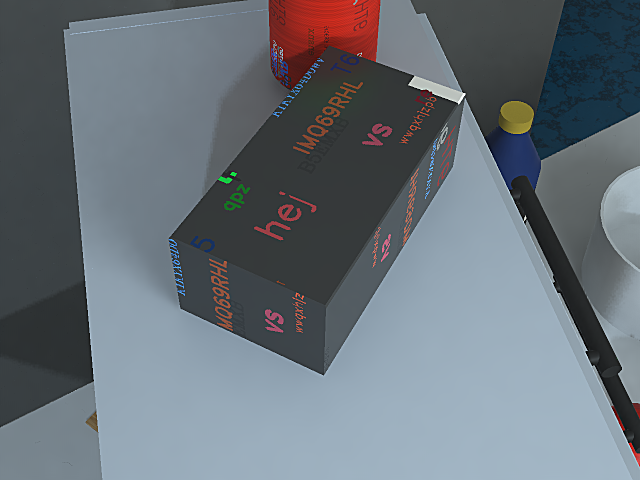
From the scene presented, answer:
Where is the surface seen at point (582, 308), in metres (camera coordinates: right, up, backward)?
(0.140, -0.037, -0.509)

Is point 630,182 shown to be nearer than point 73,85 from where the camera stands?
No

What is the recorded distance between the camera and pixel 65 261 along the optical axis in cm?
118.0

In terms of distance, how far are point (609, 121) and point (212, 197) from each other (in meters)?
1.880

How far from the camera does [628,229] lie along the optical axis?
104.6 cm

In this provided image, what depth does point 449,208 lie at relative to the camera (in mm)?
482

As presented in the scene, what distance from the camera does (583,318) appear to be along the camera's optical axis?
0.506 m

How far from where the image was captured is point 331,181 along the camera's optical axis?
0.421m

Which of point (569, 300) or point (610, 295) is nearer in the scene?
point (569, 300)

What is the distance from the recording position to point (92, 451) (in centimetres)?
87.2

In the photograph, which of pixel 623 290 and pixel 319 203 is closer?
pixel 319 203

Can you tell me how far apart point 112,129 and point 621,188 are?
25.09 inches

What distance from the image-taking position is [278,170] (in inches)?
16.72

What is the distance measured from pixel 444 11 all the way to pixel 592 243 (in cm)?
43.6

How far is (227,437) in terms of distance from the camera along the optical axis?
399 millimetres

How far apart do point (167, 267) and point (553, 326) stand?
183 millimetres

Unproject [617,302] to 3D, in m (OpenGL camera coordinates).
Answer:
(0.295, -0.062, -0.943)
